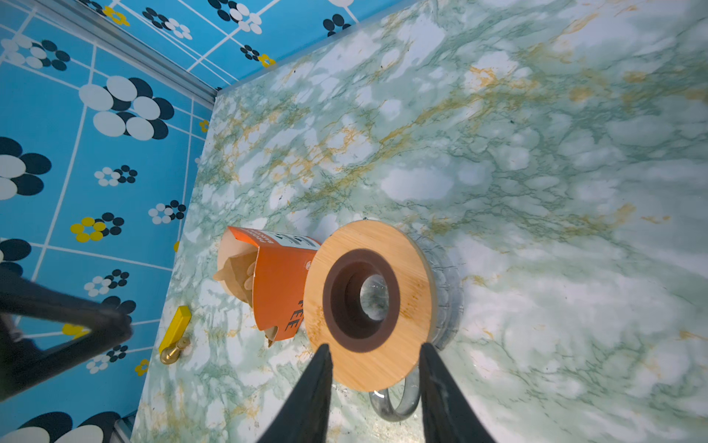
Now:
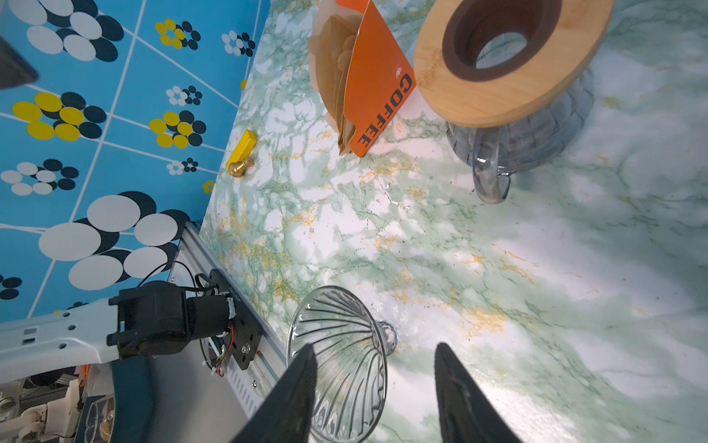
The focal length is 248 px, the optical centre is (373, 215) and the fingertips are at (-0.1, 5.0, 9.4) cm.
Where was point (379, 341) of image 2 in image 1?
out of view
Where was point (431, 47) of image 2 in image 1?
[315, 302]
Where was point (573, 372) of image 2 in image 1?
out of view
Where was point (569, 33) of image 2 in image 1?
[408, 322]
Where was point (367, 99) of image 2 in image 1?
[281, 304]
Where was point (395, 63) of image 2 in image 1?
[301, 263]
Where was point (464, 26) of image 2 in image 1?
[337, 286]
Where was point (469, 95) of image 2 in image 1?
[349, 364]
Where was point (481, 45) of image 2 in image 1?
[359, 286]
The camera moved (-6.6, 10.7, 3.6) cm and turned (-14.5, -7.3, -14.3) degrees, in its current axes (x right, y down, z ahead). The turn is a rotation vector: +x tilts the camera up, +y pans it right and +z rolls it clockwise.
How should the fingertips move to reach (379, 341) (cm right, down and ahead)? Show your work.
Same point in image 1: out of view, so can't triangulate
Depth ≈ 17.9 cm
Right of the camera ≈ 0.4 cm
Down from the camera ≈ 8.6 cm
From the fingertips = (right, down, depth) - fingertips = (0.4, 8.6, 17.9) - (-0.1, 5.0, 9.4) = (0.5, 3.6, 8.5) cm
Between the fingers? no
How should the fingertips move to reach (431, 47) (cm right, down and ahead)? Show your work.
Same point in image 1: (315, 302)
Lens distortion: small, but non-square pixels can throw off triangulation
Depth ≈ 16.0 cm
Right of the camera ≈ 3.7 cm
Down from the camera ≈ -10.2 cm
From the fingertips = (right, down, depth) - fingertips = (3.7, -10.2, 16.0) - (-0.1, 5.0, 9.4) = (3.8, -15.2, 6.6) cm
Between the fingers? no
